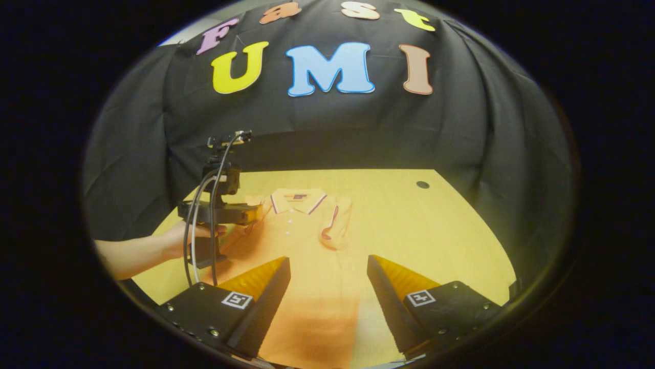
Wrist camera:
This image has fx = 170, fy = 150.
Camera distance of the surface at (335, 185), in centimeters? 56.7 centimeters
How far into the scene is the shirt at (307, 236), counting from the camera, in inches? 14.3 inches
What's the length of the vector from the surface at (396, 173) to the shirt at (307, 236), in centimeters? 46.8 centimeters
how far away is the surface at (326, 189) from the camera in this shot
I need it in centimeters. 55.1 centimeters
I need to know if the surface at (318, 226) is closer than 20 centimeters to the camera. no
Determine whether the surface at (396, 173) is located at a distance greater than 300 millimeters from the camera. yes
